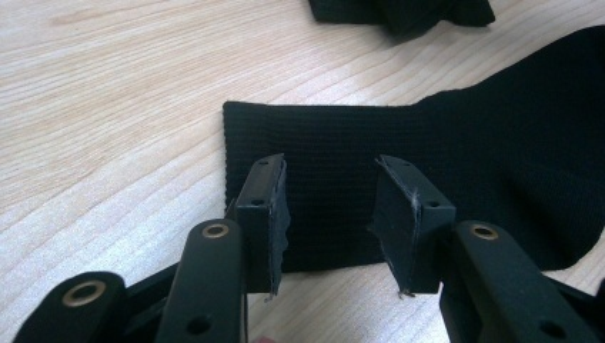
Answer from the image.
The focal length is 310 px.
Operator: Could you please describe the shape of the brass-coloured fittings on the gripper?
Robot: They are round and ring-like, with a hole in the middle.
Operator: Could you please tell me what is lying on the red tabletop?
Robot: The tabletop is actually a light wood-grain colour rather than red, and dark fabric items are lying on it.
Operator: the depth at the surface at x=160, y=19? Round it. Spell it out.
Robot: Seventeen centimetres
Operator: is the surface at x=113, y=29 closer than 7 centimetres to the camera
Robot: No
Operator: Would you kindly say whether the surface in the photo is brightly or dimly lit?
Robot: The surface is fairly brightly lit, with a paler sheen towards the left side.
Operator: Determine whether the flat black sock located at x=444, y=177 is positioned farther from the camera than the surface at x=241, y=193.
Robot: Yes
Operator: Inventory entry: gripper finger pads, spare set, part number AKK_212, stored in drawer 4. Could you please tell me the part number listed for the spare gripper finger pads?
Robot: The part number listed is AKK_212.
